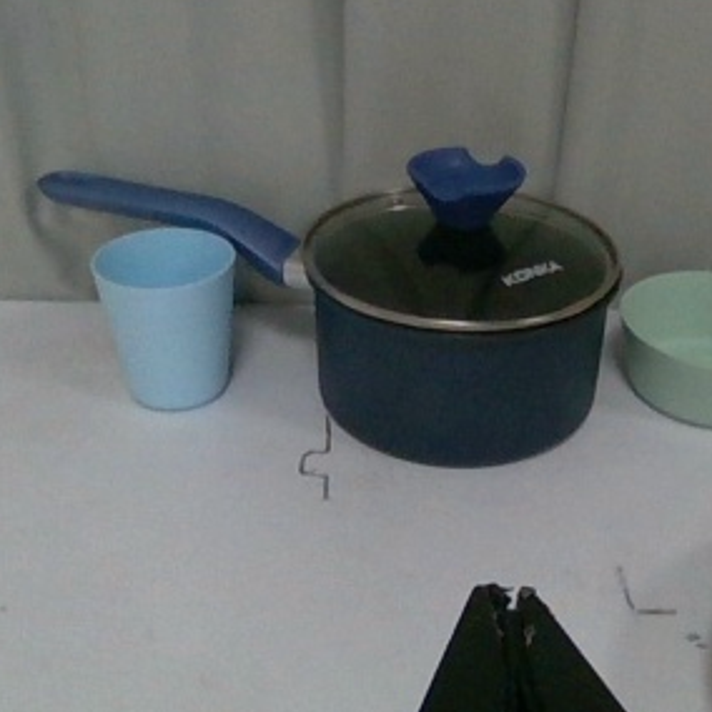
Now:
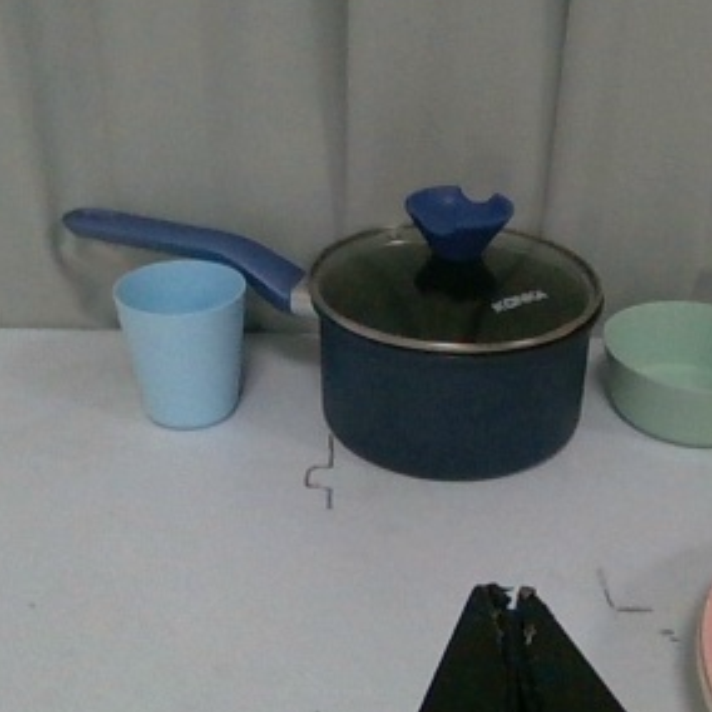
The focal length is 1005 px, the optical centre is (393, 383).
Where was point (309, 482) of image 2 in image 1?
[304, 469]
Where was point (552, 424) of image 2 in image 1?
[565, 407]
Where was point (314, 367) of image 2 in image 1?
[310, 341]
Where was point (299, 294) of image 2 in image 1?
[293, 265]
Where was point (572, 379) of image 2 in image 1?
[587, 359]
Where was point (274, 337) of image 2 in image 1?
[267, 308]
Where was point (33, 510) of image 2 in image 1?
[7, 500]
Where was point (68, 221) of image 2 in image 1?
[45, 186]
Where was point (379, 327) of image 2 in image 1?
[379, 302]
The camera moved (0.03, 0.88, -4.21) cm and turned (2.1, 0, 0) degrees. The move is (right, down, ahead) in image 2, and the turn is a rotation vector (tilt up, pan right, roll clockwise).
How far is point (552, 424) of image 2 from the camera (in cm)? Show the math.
Match in image 1: (565, 407)
Lens distortion: small
Corrected for the turn = (565, 407) rotated by (-2.1, 0, 0) degrees = (565, 444)
Disparity in y = 444 - 424 = 20 px
Pixels from centre = 444 - 383 = 61 px
Depth = (focal length * move down - pixels from centre * move ahead) / disparity = (1005 * 0.88 - 61 * (-4.21)) / 20 = (884.4 - (-256.81)) / 20 = 1141.21 / 20 = 57.1 cm
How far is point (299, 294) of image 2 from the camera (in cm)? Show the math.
Match in image 1: (293, 265)
Lens distortion: small
Corrected for the turn = (293, 265) rotated by (-2.1, 0, 0) degrees = (293, 302)
Disparity in y = 302 - 294 = 8 px, too small to triangulate
Depth ≈ 59.5 cm
